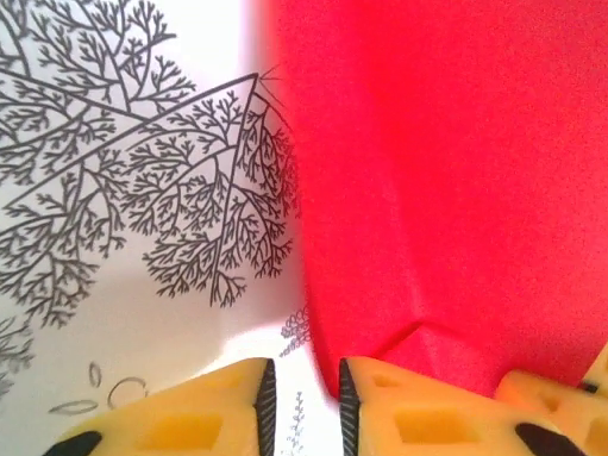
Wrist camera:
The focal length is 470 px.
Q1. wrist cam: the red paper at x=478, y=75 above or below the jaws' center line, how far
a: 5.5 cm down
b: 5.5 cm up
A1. b: 5.5 cm up

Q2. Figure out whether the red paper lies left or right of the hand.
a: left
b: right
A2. b: right

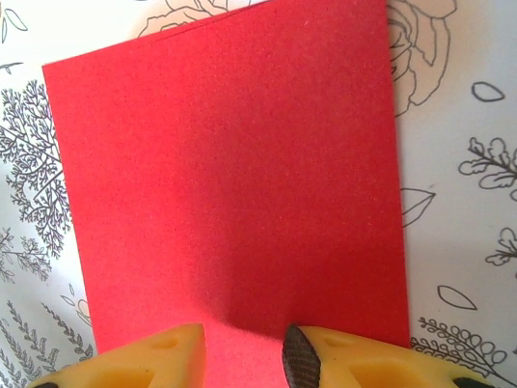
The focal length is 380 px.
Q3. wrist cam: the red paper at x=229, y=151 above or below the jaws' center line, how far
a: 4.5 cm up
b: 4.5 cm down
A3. a: 4.5 cm up

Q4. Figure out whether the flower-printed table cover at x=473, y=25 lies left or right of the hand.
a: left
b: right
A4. b: right

